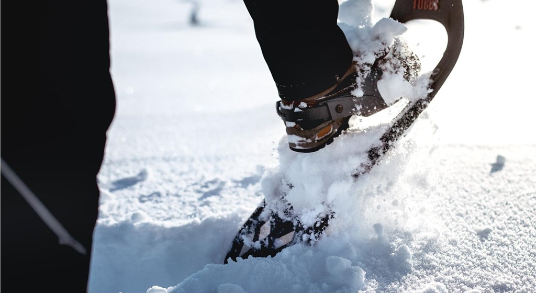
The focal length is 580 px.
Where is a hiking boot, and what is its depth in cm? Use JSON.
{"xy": [341, 101], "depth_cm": 107.9}
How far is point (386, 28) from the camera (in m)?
1.093
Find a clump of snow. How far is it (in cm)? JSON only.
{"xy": [345, 271], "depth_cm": 91.5}
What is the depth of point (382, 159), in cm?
109.9
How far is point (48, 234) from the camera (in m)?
0.758
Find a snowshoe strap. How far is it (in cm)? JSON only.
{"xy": [339, 104], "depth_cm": 107.9}
